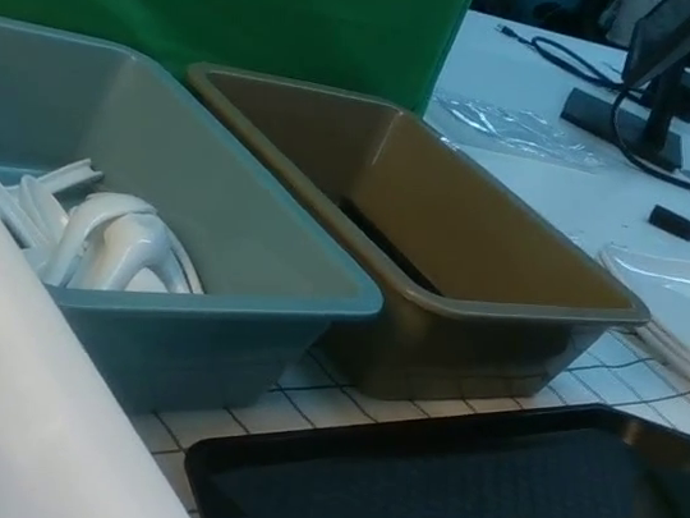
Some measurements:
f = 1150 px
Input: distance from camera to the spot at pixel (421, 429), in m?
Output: 0.674 m.
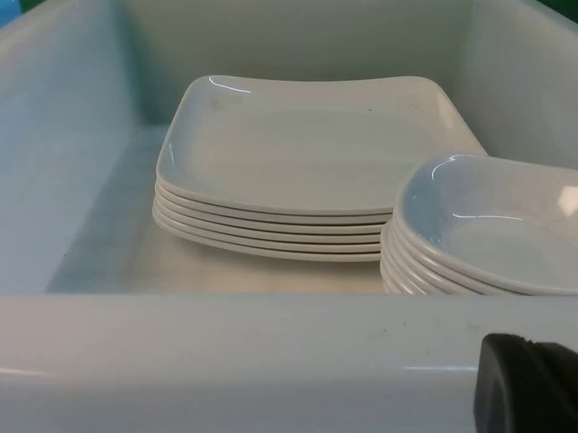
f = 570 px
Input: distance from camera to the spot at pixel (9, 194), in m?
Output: 0.351 m.
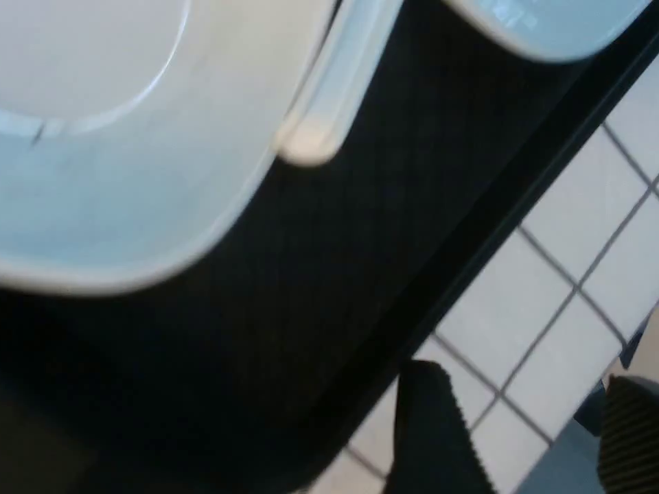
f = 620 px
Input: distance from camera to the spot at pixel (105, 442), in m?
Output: 0.156 m.
